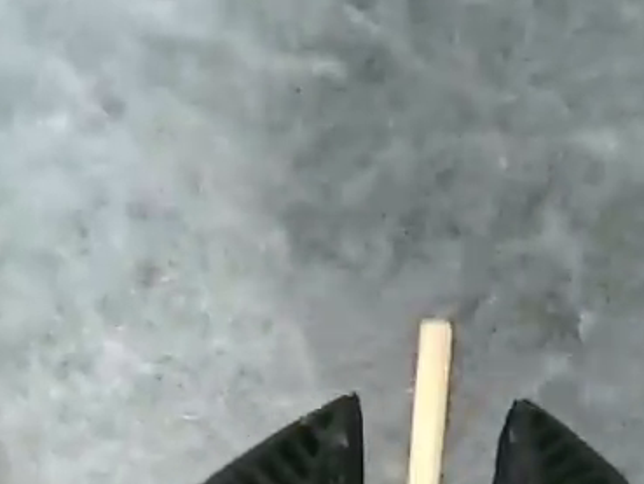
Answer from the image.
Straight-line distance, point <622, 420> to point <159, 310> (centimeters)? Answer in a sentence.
distance from point <622, 420> to point <159, 310> is roughly 9.1 cm
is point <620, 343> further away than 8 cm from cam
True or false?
True.
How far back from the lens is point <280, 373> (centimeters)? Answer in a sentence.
From the lens, point <280, 373> is about 15.5 cm away.
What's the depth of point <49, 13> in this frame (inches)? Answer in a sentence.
From the lens, point <49, 13> is about 6.1 in away.
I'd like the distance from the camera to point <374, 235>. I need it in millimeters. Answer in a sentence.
The range from the camera to point <374, 235> is 145 mm.
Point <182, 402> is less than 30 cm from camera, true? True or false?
True.
